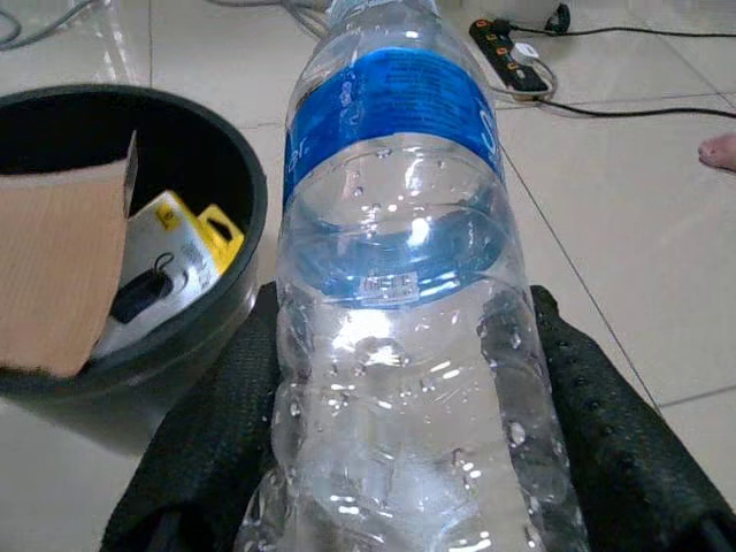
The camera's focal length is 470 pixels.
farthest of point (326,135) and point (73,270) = Point (73,270)
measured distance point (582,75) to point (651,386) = 672 mm
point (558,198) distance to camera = 735 mm
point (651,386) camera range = 565 mm
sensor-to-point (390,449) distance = 65 mm
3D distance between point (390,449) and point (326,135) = 58 mm
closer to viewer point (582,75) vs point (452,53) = Point (452,53)
